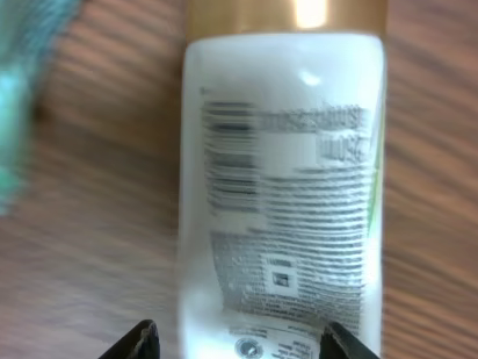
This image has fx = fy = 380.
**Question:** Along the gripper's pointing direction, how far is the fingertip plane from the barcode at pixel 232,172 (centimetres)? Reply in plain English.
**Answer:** The barcode at pixel 232,172 lies ahead of the gripper tips, along the gripper axis, by 2.3cm.

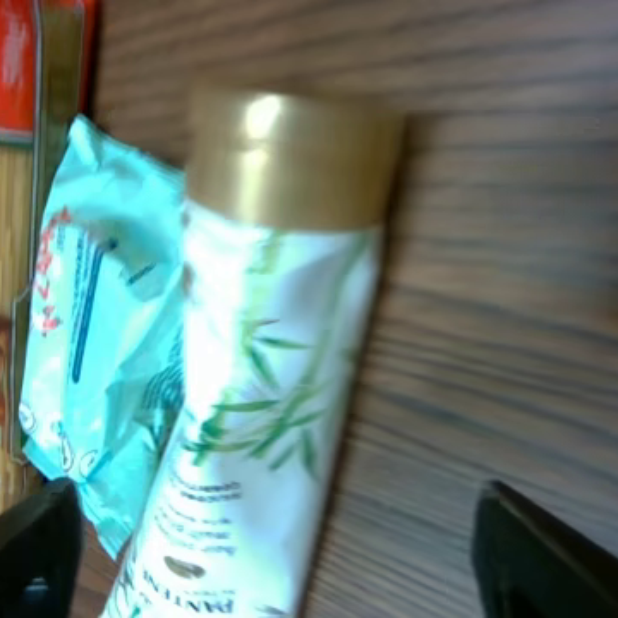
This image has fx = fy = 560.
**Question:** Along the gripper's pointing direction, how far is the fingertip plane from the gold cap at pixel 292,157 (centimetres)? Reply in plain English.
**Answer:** The gold cap at pixel 292,157 lies ahead of the gripper tips, along the gripper axis, by 4.3cm.

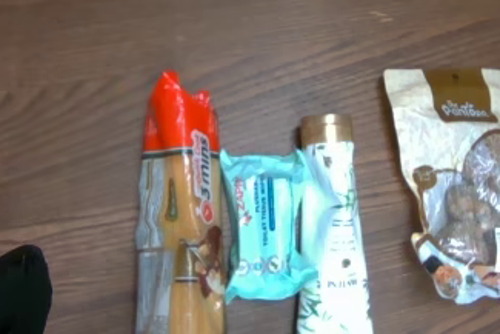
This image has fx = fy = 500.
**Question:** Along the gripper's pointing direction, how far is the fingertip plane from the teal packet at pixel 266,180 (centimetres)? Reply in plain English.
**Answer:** The teal packet at pixel 266,180 lies ahead of the gripper tips, along the gripper axis, by 29.0cm.

